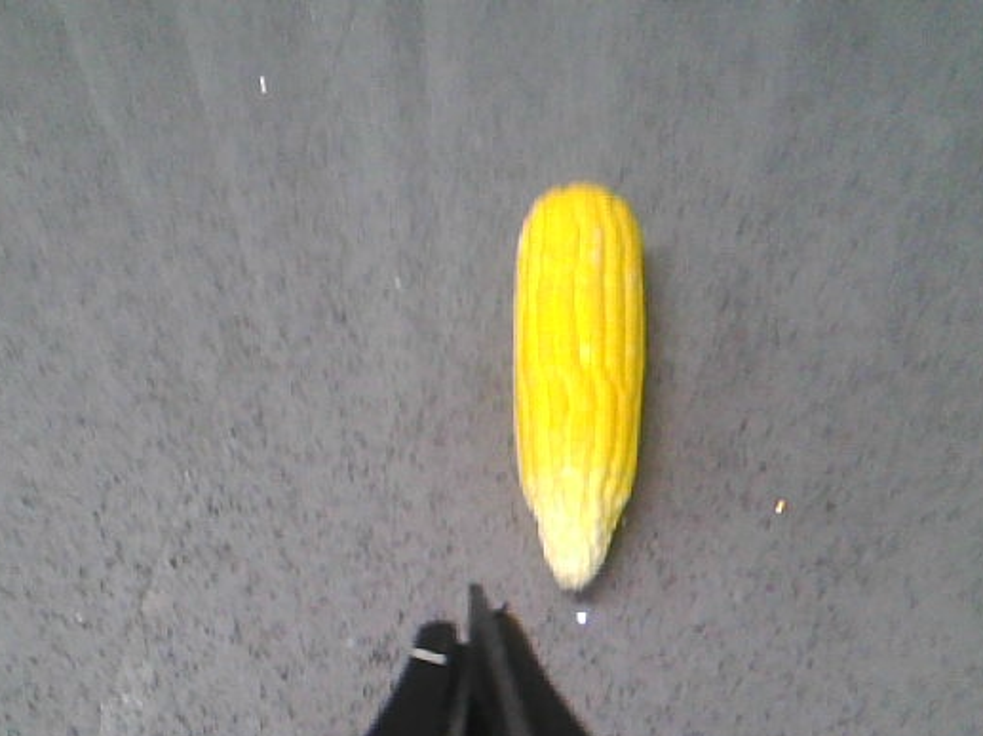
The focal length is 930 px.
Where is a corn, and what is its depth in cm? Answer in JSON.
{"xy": [578, 324], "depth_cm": 33.7}
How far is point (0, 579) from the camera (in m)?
0.325
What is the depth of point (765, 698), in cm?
29.4
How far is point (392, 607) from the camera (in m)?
0.316
